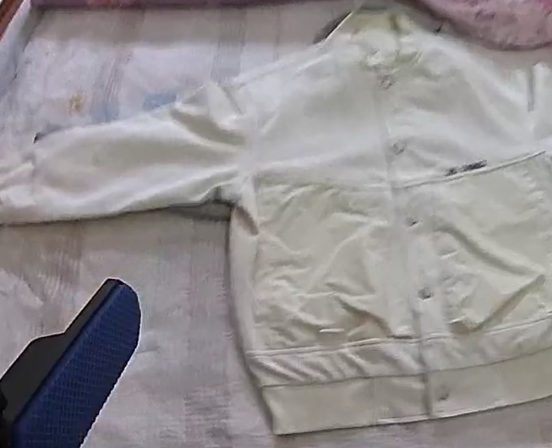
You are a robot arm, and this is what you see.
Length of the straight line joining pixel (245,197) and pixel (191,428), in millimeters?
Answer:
295
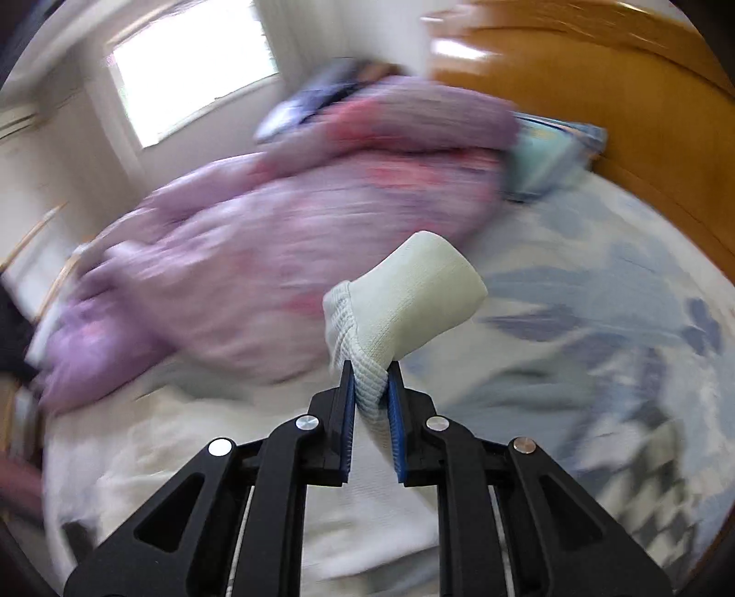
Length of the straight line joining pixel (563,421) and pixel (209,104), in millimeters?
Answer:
2821
